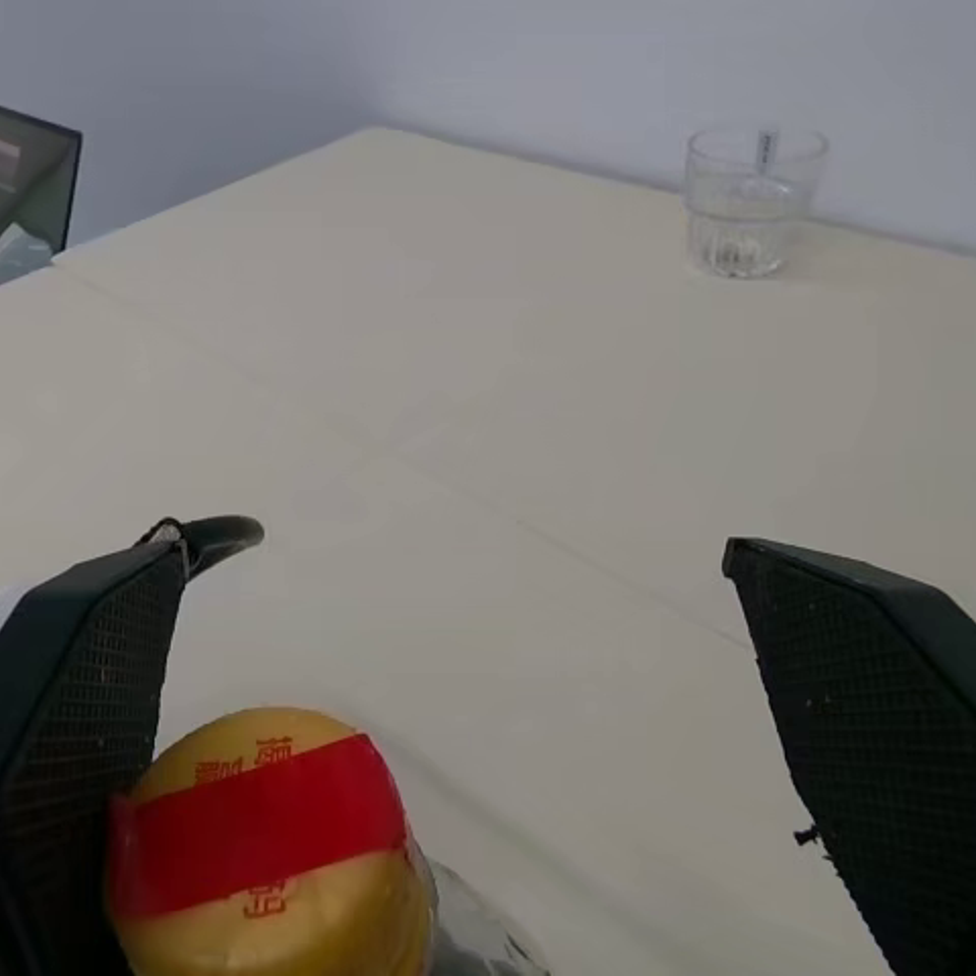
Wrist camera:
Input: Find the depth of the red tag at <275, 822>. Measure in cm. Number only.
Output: 7.5
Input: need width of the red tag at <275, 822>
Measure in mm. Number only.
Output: 10
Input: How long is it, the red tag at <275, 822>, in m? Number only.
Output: 0.028
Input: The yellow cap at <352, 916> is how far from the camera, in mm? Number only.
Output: 69
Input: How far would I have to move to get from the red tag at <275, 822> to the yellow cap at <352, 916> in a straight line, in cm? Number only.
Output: 1.1
